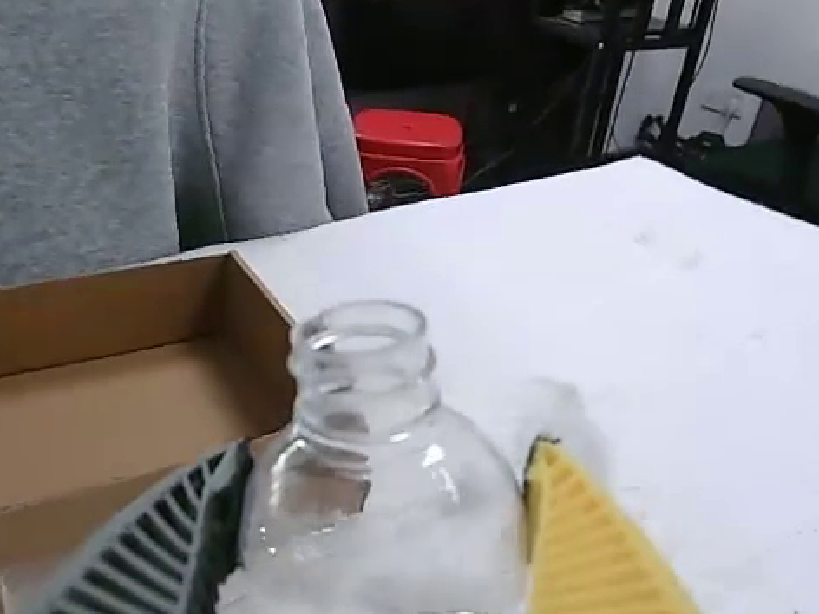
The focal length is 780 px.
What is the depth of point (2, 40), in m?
0.455
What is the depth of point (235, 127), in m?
0.570
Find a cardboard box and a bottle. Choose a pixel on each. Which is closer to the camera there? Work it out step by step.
Cardboard box: pixel (70, 391), depth ≈ 45.5 cm
Bottle: pixel (387, 550), depth ≈ 11.1 cm
Comparison: 11.1 < 45.5
Closer to the camera: bottle
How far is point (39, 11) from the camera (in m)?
0.457
